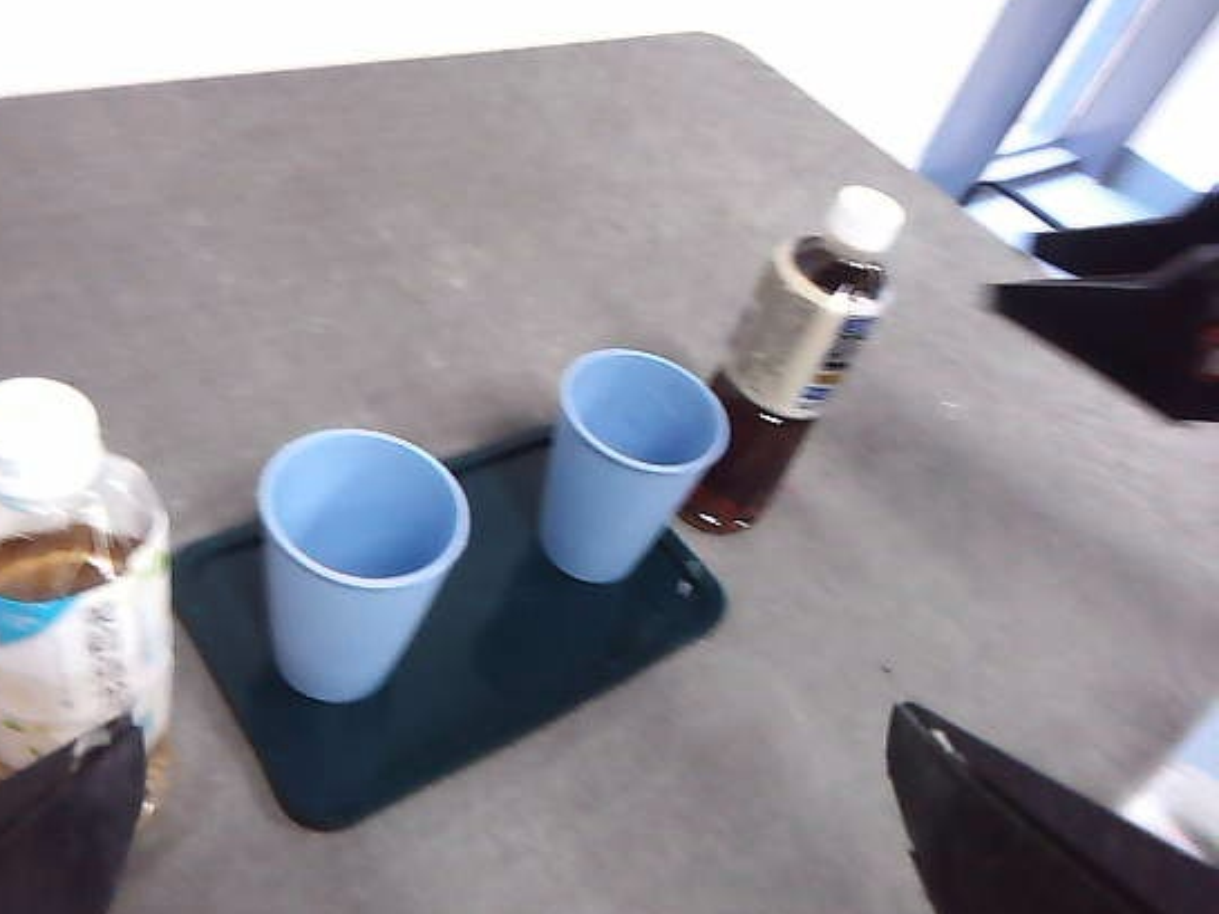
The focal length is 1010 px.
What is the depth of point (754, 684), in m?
0.545
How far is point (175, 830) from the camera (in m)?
0.420
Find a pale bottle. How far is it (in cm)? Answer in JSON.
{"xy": [50, 575], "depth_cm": 29.1}
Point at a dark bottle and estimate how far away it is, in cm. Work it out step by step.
Pixel: (797, 351)
Opposite edges: (703, 530), (874, 190)
Apparent span = sqrt((874 - 703)**2 + (530 - 190)**2) = 381 px
True span ~ 21.3 cm
Depth = focal length * true span / apparent span = 1010 * 21.3 / 381 = 56.5 cm
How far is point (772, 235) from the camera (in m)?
0.871
